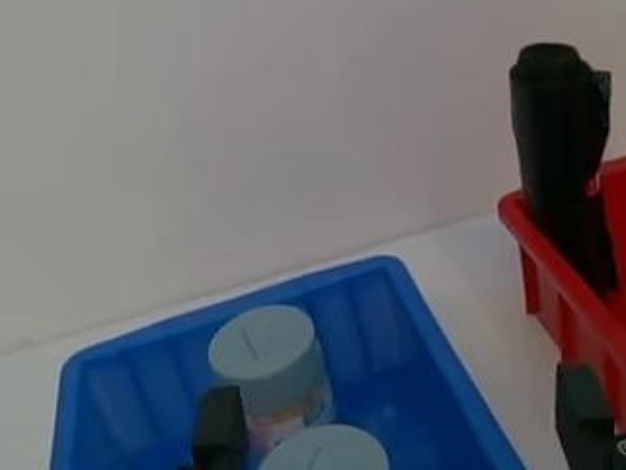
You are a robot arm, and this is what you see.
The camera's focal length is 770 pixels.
The spot at (476, 139) is how far from the camera? Approximately 52.3 cm
By how much does the camera's distance to the spot at (30, 63) exceed its distance to the spot at (426, 355)? Approximately 8.5 cm
What's the straight distance from the spot at (30, 63) over to the spot at (476, 139)? Approximately 28.9 cm
